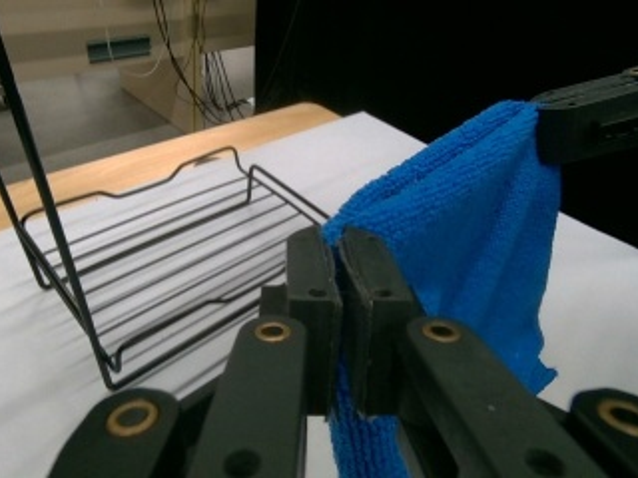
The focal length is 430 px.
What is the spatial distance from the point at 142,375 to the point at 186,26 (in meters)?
1.501

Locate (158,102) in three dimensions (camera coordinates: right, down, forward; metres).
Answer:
(-0.691, -0.587, 1.811)

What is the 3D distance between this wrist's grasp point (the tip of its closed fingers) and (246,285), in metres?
0.238

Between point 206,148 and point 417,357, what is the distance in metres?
0.506

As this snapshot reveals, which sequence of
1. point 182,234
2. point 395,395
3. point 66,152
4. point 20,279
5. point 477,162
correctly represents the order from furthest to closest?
1. point 66,152
2. point 182,234
3. point 20,279
4. point 477,162
5. point 395,395

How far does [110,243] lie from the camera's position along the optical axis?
1.152ft

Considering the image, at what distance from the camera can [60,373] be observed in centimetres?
25.8

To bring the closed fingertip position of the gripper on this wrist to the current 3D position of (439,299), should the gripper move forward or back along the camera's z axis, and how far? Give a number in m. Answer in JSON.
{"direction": "forward", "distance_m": 0.051}

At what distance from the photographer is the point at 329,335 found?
0.257ft

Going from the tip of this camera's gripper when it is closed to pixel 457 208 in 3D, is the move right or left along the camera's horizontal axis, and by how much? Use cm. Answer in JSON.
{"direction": "right", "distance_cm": 4.6}

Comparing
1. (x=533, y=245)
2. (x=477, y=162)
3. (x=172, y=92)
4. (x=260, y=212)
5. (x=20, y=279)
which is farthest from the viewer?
(x=172, y=92)

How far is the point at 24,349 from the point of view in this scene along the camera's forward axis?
26.6 centimetres

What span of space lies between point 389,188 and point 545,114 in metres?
0.080

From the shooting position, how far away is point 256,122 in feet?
1.967

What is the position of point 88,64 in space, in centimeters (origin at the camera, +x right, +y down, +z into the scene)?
(-72.4, -54.9, 130.4)

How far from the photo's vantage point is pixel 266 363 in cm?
6.1

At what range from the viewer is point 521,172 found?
17.8 cm

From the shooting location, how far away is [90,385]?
25.7cm

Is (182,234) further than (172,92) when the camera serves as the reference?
No

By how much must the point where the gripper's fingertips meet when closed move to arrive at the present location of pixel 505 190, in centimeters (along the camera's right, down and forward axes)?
(7.1, -2.7, 6.0)

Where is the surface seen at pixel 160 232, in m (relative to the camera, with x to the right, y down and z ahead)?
(-0.140, -0.006, 0.374)

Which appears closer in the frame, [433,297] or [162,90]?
[433,297]

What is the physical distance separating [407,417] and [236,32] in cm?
178.4

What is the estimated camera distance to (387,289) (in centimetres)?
7.9

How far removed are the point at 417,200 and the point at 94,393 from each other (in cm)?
22.9

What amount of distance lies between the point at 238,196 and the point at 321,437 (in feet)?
0.832

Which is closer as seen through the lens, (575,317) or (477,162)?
(477,162)
